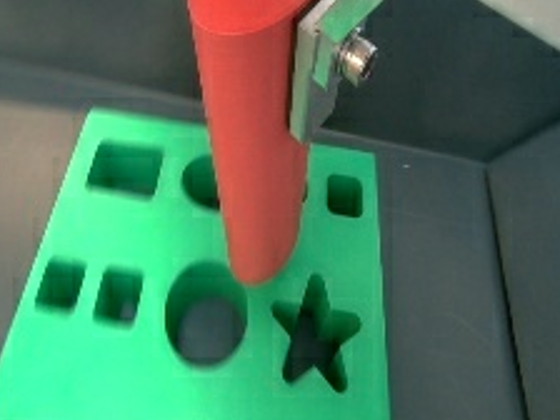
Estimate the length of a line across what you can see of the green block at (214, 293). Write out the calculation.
Physical size ≈ 22.7 cm
Edges: (23, 293), (381, 293)
Size in the image = 381 − 23 = 358 px
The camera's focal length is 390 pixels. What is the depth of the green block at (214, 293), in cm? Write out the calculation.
Depth = focal length × physical size / size in the image = 390 × 22.7 / 358 = 24.7 cm
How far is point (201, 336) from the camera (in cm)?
28.1
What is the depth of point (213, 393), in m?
0.222
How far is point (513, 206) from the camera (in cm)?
31.8
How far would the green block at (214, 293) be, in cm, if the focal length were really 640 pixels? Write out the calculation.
Depth = focal length × physical size / size in the image = 640 × 22.7 / 358 = 40.6 cm
